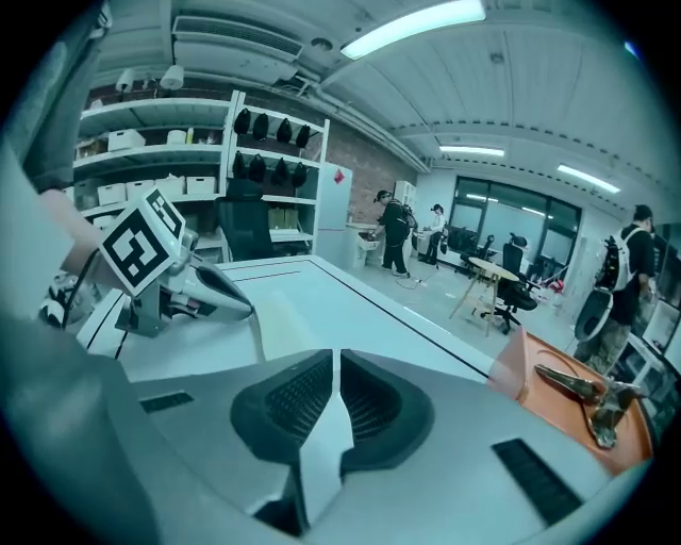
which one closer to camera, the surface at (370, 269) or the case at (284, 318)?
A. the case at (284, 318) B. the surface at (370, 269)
A
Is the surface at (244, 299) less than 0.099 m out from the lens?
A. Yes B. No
B
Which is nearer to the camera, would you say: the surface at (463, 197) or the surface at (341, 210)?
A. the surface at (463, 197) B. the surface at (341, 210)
B
